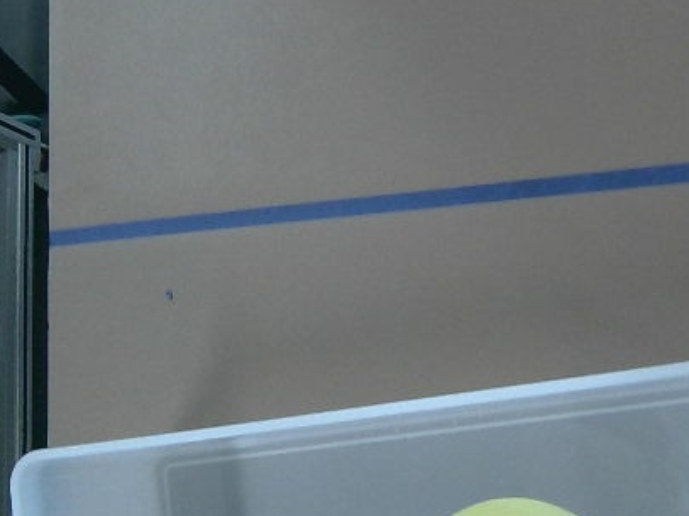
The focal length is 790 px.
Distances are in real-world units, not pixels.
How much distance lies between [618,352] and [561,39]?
0.156 m

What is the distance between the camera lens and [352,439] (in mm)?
390

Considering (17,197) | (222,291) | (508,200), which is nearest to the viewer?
(508,200)

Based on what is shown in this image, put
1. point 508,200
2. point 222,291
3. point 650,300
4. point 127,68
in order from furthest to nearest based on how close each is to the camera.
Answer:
point 127,68, point 222,291, point 508,200, point 650,300

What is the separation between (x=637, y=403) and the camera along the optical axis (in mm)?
356

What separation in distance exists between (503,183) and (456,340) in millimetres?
81

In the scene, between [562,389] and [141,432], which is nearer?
[562,389]

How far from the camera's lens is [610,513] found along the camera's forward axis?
35.3 centimetres

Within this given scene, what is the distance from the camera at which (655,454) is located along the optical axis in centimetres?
35.1

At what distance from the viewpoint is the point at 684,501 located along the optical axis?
0.345 m

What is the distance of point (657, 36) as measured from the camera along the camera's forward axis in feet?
1.249

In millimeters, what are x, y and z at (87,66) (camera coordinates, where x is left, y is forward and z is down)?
(150, 467, -111)

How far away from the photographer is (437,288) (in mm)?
392

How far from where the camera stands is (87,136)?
46.1 centimetres

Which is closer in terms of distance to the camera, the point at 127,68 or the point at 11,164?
the point at 127,68

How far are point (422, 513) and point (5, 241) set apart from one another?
1034 millimetres

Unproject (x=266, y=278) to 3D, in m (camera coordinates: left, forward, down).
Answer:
(0.041, 0.418, 0.011)

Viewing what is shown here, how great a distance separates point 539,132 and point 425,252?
8.1 centimetres

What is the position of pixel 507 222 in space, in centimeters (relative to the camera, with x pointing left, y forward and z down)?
(-8.0, 38.7, -1.7)

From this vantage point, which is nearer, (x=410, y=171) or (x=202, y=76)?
(x=410, y=171)

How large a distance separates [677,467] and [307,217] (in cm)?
21.6

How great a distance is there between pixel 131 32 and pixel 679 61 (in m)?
0.297

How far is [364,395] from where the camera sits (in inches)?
15.51
